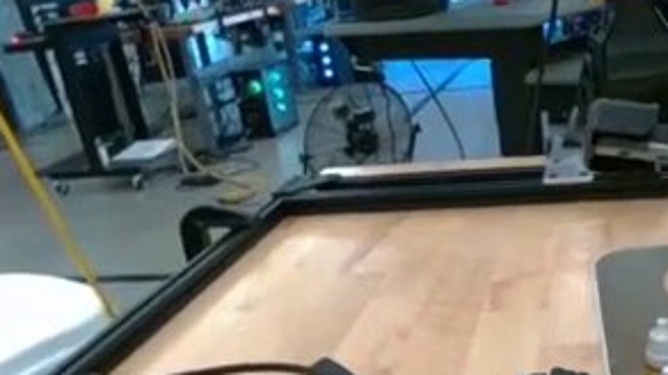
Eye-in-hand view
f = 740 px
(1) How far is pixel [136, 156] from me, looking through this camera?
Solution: 431.2 cm
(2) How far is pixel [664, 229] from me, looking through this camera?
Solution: 60.8 cm
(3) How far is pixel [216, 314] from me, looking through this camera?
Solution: 61.4 cm
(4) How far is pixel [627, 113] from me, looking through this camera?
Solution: 34.4 cm
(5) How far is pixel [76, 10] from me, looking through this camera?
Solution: 422.9 cm
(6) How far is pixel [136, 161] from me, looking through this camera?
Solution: 428.3 cm
